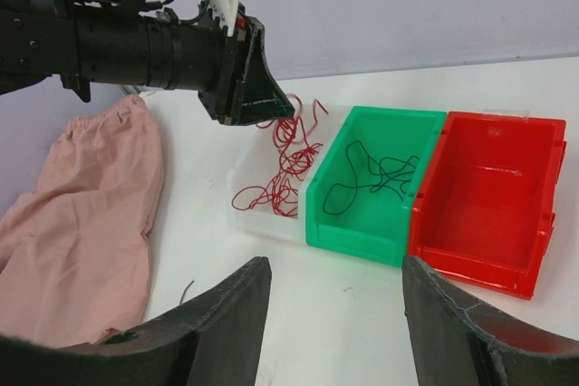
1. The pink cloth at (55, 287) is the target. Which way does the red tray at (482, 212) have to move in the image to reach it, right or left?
Left.
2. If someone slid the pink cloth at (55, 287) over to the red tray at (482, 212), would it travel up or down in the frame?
Up.
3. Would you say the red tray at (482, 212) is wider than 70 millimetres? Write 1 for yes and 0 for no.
1
